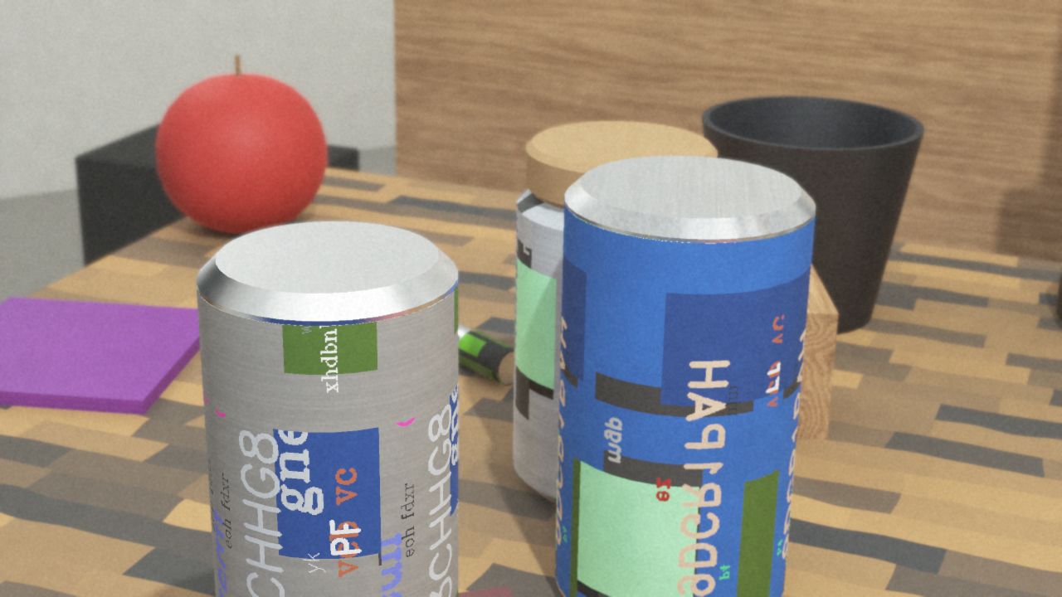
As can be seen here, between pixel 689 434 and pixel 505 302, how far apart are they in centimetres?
27.8

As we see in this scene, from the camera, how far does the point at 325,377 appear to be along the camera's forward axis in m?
0.30

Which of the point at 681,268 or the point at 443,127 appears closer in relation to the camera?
the point at 681,268

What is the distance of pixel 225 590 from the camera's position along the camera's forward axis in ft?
1.08

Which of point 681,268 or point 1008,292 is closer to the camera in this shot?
point 681,268

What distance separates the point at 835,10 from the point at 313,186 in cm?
33.0

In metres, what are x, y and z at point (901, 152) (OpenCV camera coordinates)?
(0.145, -0.057, 0.613)

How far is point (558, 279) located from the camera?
469 millimetres

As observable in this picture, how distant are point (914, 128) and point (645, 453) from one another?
0.29 metres

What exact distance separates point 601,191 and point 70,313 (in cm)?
31.1

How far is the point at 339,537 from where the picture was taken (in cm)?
31.2

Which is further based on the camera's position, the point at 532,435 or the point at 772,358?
the point at 532,435

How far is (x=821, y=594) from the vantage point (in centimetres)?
45.4

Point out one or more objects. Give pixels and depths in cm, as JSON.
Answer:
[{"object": "can", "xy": [679, 377], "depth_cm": 39.6}]

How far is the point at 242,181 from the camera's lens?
2.344 ft

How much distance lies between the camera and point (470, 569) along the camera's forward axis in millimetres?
464

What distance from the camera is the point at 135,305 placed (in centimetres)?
64.7

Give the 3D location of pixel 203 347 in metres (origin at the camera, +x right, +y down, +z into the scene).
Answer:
(-0.065, 0.010, 0.313)
